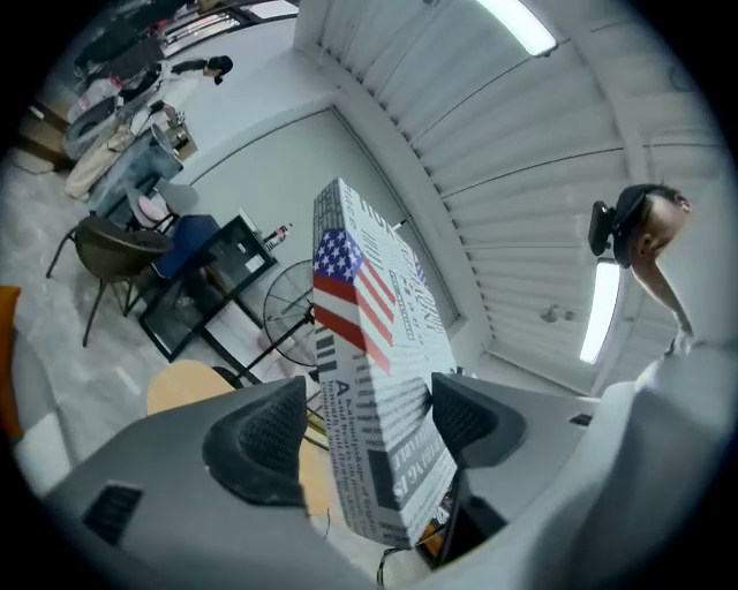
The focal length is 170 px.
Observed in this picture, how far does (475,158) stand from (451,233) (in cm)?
97.9

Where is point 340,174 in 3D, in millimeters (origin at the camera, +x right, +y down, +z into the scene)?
(-326, -1330, 1731)

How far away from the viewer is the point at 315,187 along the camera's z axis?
1645 mm

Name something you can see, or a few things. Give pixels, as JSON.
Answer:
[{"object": "book", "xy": [369, 347]}]

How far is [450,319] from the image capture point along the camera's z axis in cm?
270.3

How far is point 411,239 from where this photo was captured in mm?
2313

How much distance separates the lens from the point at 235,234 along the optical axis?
877mm

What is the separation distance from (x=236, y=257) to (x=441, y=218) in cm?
220.0

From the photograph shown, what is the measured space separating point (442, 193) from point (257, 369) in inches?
111.51

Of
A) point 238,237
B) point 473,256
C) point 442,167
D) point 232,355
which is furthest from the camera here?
point 473,256

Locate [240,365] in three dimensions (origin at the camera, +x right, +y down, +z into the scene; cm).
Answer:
(-114.2, 66.0, 125.6)

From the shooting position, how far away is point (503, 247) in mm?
1705

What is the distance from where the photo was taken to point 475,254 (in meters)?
2.11

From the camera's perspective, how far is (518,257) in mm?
1614

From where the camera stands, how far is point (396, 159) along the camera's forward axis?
1.72 m

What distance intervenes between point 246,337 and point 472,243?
278.9 cm

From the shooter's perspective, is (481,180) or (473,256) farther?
(473,256)

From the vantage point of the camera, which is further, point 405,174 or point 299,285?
point 405,174
